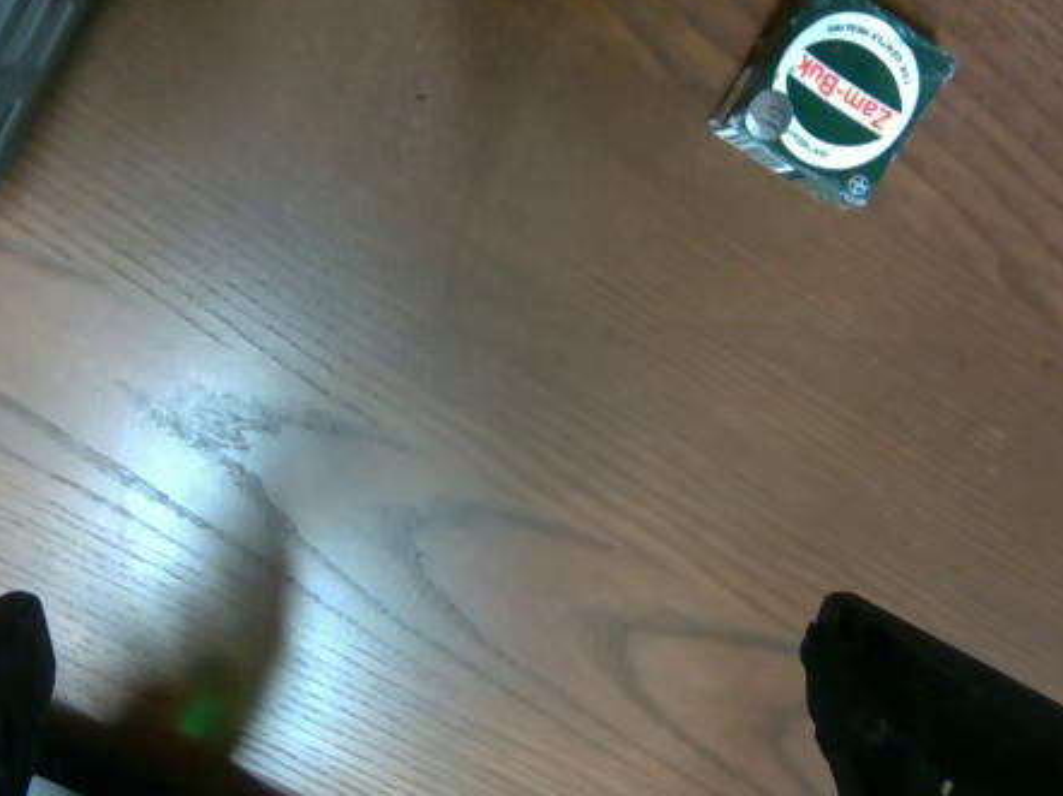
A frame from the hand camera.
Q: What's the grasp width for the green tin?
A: 65mm
